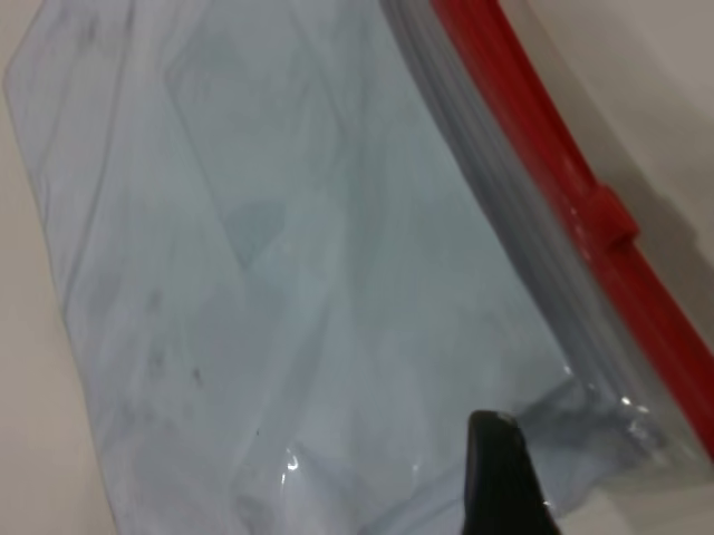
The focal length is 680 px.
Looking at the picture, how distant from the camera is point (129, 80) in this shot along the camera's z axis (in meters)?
0.270

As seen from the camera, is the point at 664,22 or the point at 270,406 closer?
the point at 664,22

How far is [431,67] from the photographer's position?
0.174 meters

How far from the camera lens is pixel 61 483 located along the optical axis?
1.010ft

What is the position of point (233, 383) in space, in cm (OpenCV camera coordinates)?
(-3.8, 3.6, 22.2)

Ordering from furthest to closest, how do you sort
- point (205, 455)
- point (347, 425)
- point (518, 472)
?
point (205, 455), point (347, 425), point (518, 472)

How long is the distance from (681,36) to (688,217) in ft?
0.122

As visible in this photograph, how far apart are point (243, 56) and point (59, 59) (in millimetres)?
132

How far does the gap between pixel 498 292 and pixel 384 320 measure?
35mm

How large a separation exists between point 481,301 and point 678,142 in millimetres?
54

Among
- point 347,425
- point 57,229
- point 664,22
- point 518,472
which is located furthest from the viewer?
point 57,229

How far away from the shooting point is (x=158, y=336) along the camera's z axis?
9.89 inches

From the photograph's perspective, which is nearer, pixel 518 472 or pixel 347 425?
pixel 518 472

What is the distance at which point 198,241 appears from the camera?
23.7 cm

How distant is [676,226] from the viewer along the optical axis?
5.48 inches

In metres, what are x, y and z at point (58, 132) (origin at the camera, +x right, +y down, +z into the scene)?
(-0.132, -0.064, 0.309)

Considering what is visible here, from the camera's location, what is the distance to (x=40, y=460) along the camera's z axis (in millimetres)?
321

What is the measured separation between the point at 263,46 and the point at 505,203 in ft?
0.338

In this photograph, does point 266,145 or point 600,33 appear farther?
point 266,145

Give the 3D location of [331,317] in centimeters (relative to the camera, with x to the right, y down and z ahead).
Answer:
(-0.5, 1.3, 19.4)

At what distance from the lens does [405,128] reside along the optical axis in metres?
0.179

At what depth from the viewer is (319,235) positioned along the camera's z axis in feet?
0.650

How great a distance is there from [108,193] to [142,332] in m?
0.062
